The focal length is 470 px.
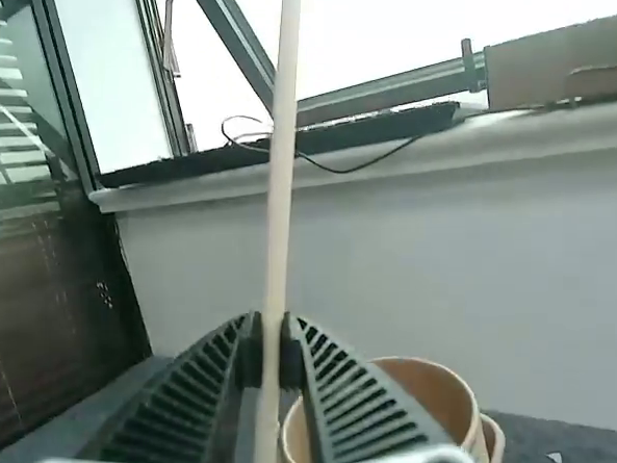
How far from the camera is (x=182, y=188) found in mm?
566

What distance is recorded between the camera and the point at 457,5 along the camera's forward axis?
61.5cm

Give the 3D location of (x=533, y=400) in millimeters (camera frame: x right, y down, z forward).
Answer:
(199, 149, 416)

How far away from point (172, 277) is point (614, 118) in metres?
0.562

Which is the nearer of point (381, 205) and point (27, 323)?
point (381, 205)

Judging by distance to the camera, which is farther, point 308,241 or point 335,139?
point 308,241

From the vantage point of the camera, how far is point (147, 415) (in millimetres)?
87

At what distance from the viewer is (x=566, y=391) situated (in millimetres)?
397

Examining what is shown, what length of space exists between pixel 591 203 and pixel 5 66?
659 millimetres

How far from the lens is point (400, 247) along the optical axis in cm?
44.6

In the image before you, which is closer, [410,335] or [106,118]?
[410,335]

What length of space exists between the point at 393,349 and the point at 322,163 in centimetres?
20.7

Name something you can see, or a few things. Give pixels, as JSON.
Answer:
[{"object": "chopstick", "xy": [280, 136]}, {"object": "stacked paper cups", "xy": [429, 397]}, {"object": "cable", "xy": [345, 171]}]

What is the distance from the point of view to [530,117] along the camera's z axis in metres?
0.321

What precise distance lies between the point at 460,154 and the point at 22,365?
0.557 meters

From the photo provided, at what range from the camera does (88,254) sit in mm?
647

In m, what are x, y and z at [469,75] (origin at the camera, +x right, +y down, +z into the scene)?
(0.221, -0.214, 0.644)

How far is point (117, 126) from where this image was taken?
67.5 centimetres
